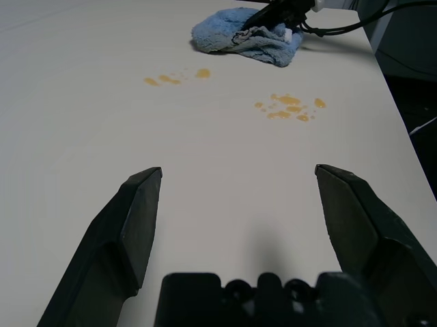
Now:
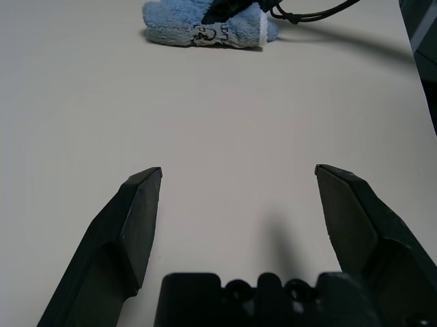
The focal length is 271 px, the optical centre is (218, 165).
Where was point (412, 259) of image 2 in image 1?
on the gripper
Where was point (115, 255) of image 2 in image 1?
on the gripper
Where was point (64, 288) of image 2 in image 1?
on the gripper
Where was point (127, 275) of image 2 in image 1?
on the gripper
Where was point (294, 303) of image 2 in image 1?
on the gripper
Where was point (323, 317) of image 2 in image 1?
on the gripper
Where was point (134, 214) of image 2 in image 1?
on the gripper
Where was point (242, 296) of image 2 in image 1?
on the gripper
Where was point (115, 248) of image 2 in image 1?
on the gripper
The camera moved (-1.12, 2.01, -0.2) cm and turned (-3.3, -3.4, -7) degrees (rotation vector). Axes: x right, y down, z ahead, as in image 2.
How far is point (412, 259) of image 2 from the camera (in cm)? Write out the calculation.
Match in image 1: it moves with the camera, so can't triangulate
Depth ≈ 7.0 cm
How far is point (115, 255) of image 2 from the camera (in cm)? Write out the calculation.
Match in image 1: it moves with the camera, so can't triangulate
Depth ≈ 7.7 cm
